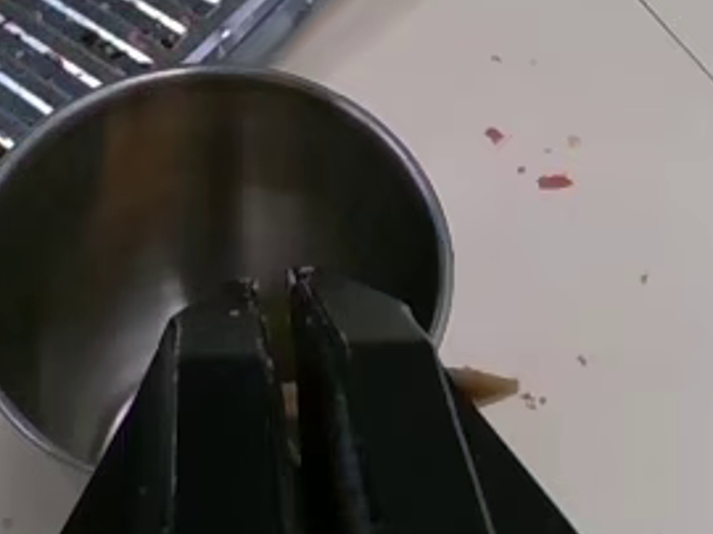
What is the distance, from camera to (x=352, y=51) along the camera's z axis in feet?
0.891

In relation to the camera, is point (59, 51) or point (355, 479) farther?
point (59, 51)

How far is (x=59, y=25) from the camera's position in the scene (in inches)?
10.10

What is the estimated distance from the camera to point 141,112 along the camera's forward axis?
0.175 m

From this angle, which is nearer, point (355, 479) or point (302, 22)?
point (355, 479)

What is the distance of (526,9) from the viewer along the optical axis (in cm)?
28.7

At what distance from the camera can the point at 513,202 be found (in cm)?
25.6

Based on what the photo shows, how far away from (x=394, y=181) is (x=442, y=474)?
10.4 centimetres

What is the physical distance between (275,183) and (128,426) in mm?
117

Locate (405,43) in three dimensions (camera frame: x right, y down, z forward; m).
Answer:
(0.012, -0.059, 0.275)

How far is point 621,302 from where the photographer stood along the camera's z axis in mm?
246

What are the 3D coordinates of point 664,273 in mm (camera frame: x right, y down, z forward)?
(70, 1, 251)

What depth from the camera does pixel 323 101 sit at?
171mm

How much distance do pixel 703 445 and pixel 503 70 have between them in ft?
0.345

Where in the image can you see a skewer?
[468, 381]

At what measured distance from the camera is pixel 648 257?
25.3 centimetres

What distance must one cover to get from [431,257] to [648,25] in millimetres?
159
